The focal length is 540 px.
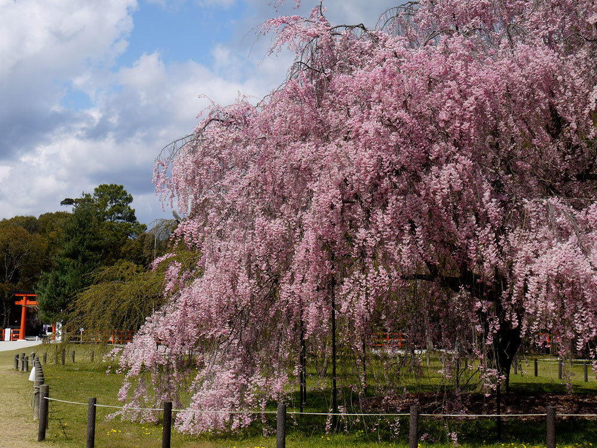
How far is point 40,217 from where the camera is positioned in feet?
232

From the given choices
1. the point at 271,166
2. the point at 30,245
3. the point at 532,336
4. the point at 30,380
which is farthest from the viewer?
the point at 30,245

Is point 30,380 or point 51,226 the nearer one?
point 30,380

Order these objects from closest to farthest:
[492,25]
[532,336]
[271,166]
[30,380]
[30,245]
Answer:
[532,336]
[271,166]
[492,25]
[30,380]
[30,245]

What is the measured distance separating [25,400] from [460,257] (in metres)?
12.3

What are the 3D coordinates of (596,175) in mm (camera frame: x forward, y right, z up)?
(9758, 5404, 871)

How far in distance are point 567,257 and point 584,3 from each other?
5.68m

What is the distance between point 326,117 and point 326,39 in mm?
1453

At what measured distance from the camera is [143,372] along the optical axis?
10320 mm

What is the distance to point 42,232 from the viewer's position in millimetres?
67625

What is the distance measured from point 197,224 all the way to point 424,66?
4.94m

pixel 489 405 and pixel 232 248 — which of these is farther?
pixel 489 405

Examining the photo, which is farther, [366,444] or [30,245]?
[30,245]

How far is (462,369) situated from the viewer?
336 inches

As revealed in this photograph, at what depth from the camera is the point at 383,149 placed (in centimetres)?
783

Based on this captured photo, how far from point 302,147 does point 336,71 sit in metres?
1.96

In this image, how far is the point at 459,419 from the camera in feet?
29.5

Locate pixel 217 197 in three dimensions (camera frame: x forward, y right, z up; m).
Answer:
(10.29, -1.56, 0.51)

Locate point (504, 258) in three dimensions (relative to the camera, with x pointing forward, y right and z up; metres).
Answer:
(7.66, 2.93, -0.50)

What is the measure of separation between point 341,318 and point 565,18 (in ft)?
22.5

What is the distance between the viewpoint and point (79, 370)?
931 inches

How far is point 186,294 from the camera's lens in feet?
32.0

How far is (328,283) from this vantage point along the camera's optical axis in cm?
854
